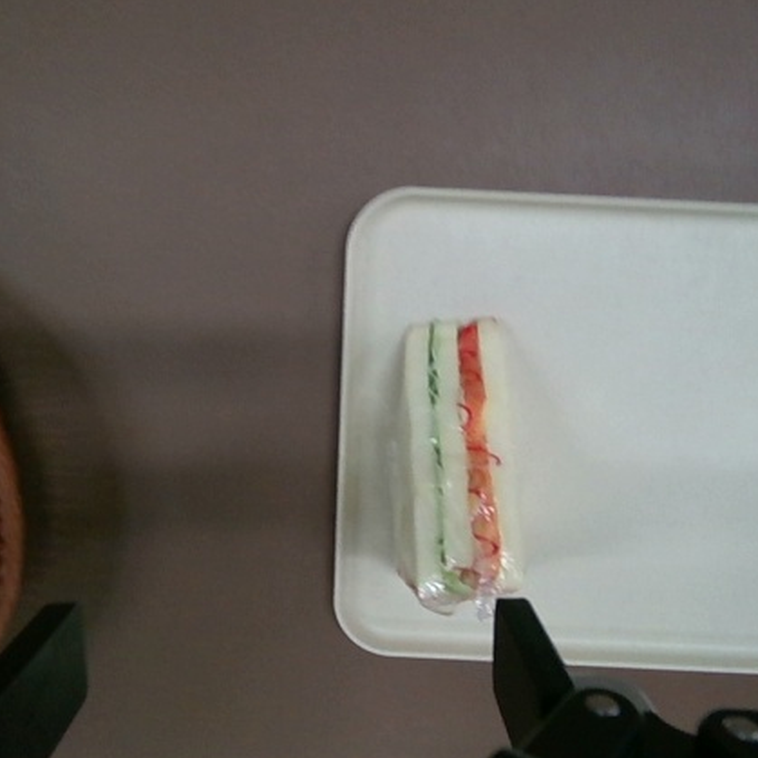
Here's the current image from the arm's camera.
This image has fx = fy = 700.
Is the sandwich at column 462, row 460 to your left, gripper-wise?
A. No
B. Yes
A
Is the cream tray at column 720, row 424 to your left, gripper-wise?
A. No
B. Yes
A
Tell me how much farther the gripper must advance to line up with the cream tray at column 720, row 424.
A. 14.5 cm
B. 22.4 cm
B
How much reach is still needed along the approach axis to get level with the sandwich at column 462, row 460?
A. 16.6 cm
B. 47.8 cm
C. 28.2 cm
A
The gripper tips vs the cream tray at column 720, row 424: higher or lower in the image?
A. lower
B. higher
A
